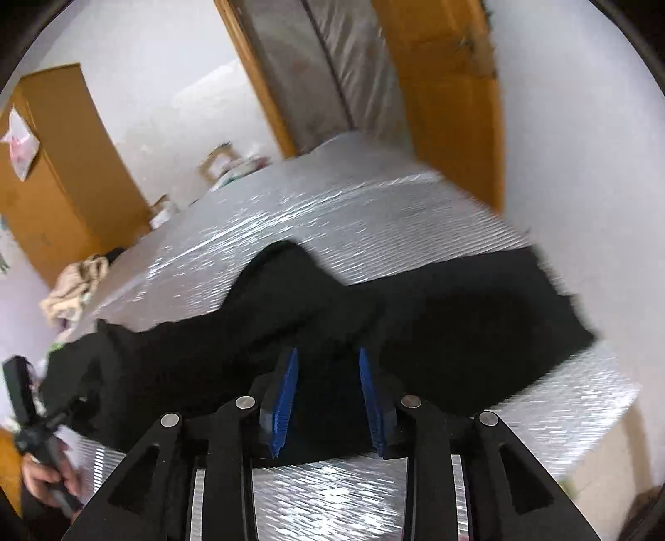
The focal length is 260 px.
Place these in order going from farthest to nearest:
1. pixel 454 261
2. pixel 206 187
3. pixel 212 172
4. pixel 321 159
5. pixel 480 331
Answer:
pixel 206 187, pixel 212 172, pixel 321 159, pixel 454 261, pixel 480 331

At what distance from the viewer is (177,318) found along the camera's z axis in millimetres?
270

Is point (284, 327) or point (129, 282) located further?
point (129, 282)

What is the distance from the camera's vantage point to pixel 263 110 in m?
1.094

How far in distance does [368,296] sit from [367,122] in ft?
5.476

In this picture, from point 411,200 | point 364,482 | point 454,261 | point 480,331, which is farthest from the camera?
point 411,200

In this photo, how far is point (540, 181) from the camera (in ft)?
2.225

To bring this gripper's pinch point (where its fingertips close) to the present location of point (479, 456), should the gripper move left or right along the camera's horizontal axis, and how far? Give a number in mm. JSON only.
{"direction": "right", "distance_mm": 42}

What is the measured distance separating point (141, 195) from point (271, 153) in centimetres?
91.5

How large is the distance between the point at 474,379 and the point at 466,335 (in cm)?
3.0

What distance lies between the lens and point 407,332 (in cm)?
16.2

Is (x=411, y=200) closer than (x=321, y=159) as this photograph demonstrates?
Yes

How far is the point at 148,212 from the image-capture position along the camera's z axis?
4.294ft

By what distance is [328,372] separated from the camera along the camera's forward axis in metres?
0.160

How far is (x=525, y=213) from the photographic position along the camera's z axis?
840mm

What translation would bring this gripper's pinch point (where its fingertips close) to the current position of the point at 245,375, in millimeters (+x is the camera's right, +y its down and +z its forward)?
(-66, 31, 48)

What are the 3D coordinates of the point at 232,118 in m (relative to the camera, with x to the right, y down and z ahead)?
(-0.531, -0.898, 1.096)

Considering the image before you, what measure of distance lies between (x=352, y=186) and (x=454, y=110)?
0.839 metres

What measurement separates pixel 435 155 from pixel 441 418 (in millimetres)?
1472

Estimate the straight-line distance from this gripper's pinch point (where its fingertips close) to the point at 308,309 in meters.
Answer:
0.073

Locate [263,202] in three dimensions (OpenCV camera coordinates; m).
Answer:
(-0.114, -0.138, 0.402)

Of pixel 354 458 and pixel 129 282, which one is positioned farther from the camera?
pixel 129 282

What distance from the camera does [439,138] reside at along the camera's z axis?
105.6 cm

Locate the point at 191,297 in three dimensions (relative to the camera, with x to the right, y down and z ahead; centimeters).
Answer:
(-17.6, 1.4, 28.9)

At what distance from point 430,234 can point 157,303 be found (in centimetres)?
36.5

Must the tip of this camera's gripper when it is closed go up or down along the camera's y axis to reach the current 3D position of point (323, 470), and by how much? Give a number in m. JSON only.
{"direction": "down", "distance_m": 0.071}

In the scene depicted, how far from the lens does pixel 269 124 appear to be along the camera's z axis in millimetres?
1157
